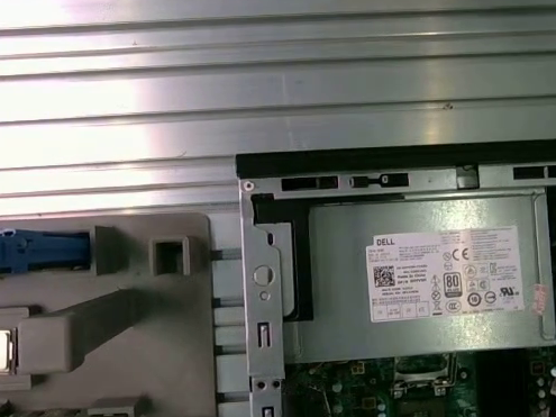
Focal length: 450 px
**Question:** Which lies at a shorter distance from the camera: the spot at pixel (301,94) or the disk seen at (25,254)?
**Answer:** disk seen at (25,254)

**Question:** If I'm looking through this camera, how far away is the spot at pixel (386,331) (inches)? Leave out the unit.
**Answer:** 8.5

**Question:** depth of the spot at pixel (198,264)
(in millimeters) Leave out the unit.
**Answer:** 358

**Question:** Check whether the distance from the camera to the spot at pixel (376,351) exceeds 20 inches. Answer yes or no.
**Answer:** no

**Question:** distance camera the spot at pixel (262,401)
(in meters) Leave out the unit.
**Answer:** 0.197

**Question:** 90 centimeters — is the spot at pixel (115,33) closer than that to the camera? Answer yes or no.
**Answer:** yes

